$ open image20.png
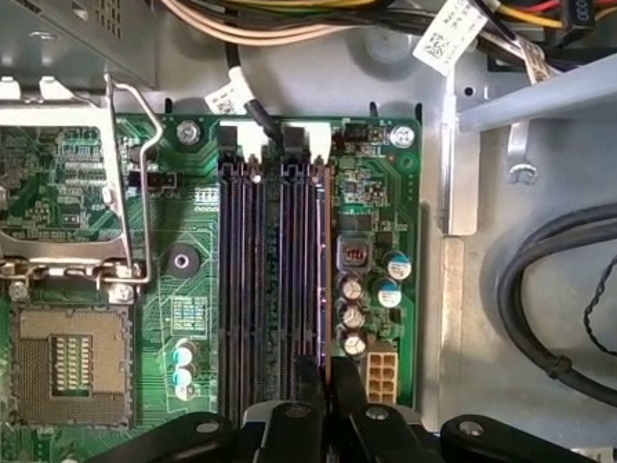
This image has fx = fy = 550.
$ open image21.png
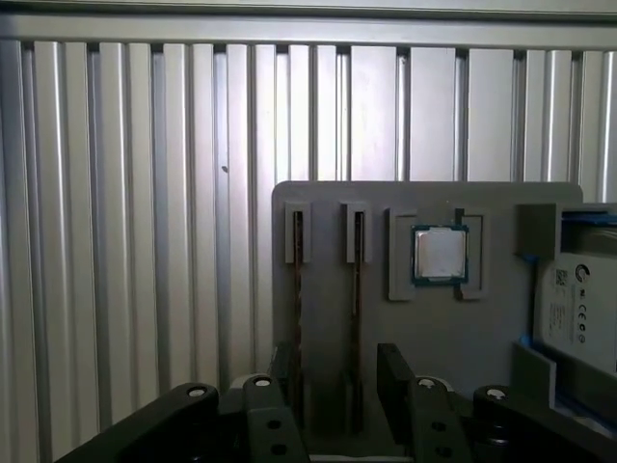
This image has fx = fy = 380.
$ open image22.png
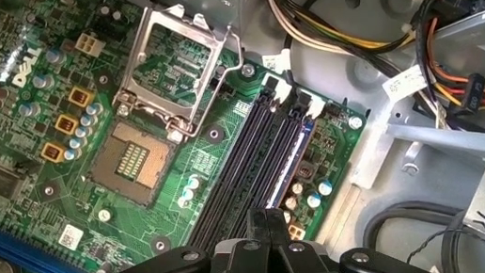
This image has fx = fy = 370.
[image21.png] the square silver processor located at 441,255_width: 3 cm
